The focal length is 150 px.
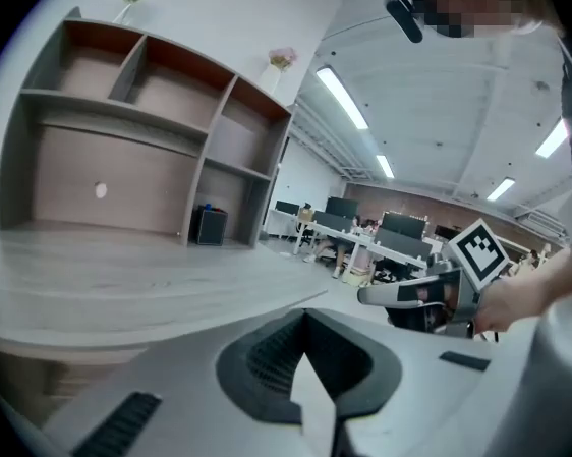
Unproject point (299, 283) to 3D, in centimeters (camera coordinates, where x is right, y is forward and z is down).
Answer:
(3.4, 38.4, 14.3)

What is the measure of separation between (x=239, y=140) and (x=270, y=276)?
483 millimetres

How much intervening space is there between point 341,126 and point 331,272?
2.71m

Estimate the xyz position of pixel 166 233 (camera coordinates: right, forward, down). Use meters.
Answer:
(-0.393, 0.447, 0.013)

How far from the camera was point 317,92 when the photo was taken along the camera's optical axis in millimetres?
1854

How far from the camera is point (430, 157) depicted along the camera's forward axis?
208.8 centimetres

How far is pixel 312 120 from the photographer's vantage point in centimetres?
248.8

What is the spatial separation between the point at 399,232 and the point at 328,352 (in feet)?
7.05

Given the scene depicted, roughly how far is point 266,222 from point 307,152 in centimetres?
209.3

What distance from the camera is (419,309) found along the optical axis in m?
0.12

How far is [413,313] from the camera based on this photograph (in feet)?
0.43

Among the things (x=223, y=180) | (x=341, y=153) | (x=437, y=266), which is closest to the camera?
(x=437, y=266)

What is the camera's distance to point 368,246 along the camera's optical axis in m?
1.92

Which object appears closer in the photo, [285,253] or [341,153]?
[285,253]

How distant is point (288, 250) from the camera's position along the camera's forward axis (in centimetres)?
306.4

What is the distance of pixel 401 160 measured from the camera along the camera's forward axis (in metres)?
2.69

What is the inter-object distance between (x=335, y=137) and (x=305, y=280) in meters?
3.27

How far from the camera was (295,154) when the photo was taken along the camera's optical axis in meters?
3.55

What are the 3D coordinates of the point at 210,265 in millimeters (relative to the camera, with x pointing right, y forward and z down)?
(-184, 352, 87)

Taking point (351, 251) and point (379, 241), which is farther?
point (351, 251)

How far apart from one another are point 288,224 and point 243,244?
10.929ft

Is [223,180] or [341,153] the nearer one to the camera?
[223,180]

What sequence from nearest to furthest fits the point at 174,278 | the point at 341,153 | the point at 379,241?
the point at 174,278
the point at 379,241
the point at 341,153
